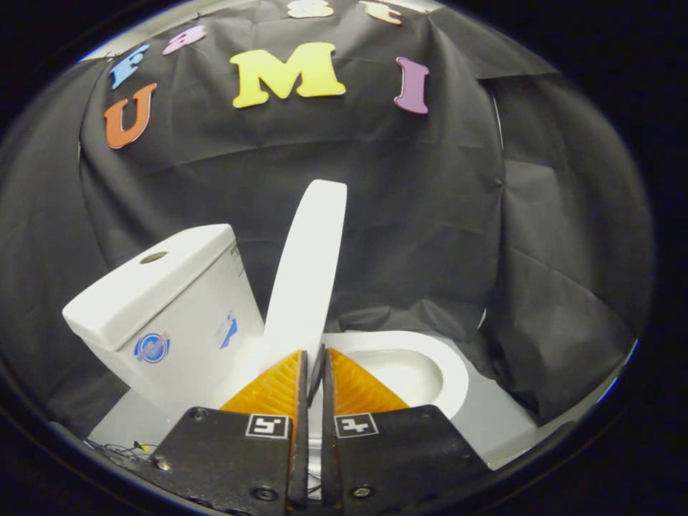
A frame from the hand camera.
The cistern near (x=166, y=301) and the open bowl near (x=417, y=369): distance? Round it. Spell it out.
fifty-eight centimetres

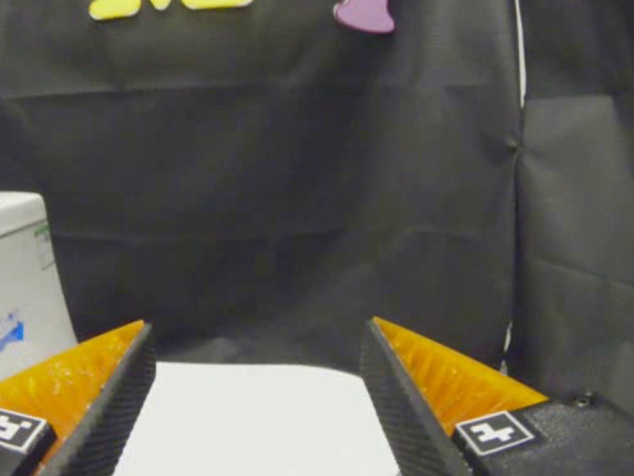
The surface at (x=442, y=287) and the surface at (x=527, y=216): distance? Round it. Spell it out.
thirty-two centimetres

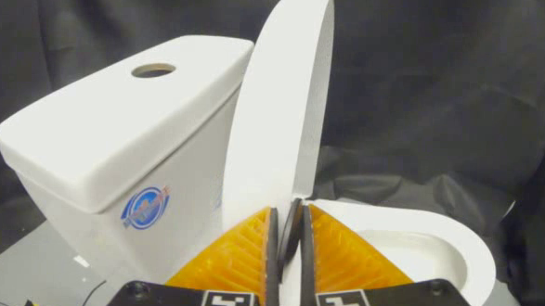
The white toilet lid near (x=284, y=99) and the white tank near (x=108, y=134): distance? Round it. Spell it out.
twelve centimetres

